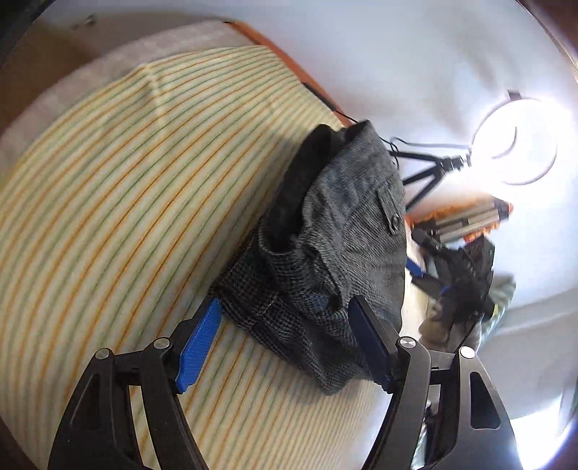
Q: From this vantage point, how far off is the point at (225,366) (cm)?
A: 12.0
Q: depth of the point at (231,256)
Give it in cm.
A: 14.2
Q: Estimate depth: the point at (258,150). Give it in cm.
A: 18.0
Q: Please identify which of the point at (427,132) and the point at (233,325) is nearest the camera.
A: point at (233,325)
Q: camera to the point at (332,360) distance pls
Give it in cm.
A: 14.7
